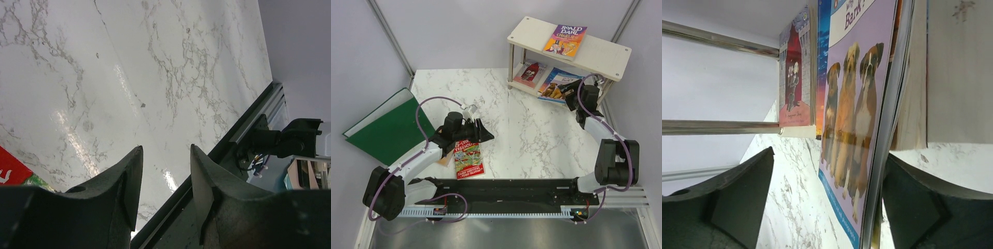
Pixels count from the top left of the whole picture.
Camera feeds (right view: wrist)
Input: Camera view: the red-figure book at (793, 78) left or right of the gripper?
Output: left
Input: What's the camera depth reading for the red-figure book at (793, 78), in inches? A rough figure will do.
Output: around 15 inches
